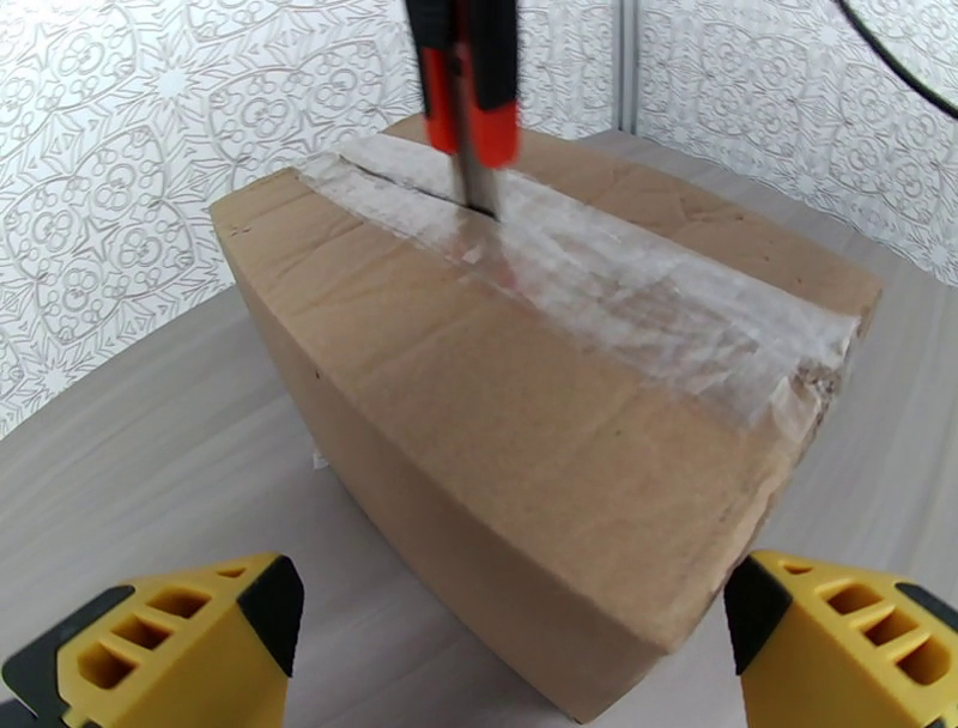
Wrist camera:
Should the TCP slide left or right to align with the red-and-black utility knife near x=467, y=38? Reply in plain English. Left for the red-and-black utility knife.
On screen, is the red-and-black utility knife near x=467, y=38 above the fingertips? Yes.
